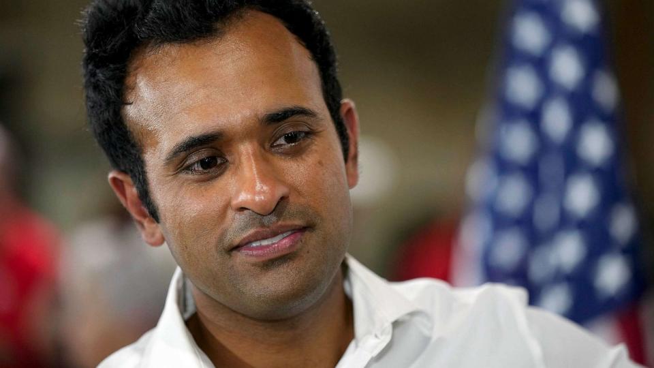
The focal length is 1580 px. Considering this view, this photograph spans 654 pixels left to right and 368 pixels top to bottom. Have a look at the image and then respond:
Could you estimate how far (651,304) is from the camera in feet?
18.1

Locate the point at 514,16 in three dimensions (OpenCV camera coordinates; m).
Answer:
(0.67, -0.60, 5.68)

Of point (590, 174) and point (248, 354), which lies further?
point (590, 174)

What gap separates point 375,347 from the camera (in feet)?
10.5

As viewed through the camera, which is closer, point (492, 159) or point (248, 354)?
point (248, 354)

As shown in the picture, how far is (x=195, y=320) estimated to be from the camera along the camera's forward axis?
140 inches

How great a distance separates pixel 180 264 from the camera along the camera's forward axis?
3187 millimetres

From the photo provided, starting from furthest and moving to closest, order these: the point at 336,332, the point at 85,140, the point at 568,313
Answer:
1. the point at 85,140
2. the point at 568,313
3. the point at 336,332

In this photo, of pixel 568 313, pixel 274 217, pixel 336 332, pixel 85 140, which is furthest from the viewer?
pixel 85 140

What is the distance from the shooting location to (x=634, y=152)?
6.66 metres

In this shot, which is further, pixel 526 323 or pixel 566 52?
pixel 566 52

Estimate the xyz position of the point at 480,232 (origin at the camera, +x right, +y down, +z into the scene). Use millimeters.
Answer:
(541, 169, 5566)

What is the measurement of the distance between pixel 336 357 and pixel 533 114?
2313 mm

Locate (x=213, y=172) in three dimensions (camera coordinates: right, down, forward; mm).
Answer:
(-215, -23, 2994)

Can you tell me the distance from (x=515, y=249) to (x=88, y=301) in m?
2.44

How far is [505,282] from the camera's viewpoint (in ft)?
17.5

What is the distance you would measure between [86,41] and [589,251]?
2.41 metres

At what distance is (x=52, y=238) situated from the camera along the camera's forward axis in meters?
7.62

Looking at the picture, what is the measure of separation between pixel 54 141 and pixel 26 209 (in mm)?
6755

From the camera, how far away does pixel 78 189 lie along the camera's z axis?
1406 centimetres

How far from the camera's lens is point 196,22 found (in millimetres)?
3008

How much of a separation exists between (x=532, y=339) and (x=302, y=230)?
2.31ft

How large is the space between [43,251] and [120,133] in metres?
3.83
